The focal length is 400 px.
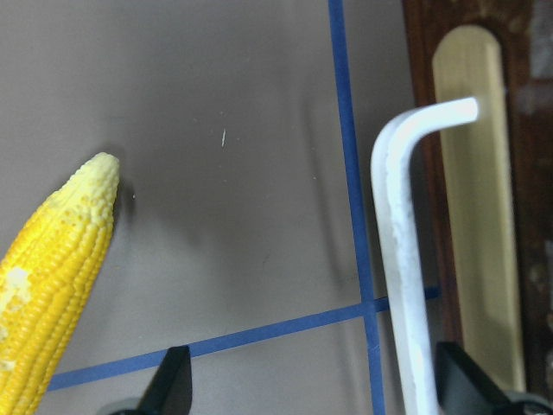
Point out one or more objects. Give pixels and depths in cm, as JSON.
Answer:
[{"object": "pale metal handle", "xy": [402, 259], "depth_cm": 12.3}]

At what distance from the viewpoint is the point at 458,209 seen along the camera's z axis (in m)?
0.15

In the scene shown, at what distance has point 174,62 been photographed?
239 mm

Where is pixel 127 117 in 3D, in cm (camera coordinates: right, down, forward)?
(-8.9, -5.4, 23.7)

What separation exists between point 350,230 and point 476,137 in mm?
156

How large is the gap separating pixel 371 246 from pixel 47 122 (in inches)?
8.64

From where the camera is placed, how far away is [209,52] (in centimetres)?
24.3

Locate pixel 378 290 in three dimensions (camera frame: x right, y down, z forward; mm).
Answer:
(72, 59, 291)

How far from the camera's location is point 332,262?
280 millimetres

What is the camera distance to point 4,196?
0.23 metres

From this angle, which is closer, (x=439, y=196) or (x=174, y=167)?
(x=439, y=196)

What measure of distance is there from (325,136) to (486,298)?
0.499 feet

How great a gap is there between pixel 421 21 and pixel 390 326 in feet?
0.72

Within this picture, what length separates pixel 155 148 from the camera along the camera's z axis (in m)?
0.24

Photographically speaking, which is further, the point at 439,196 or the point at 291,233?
the point at 291,233

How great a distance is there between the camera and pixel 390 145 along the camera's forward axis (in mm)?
118

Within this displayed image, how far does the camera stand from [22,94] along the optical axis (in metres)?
0.22

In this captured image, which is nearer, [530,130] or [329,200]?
[530,130]
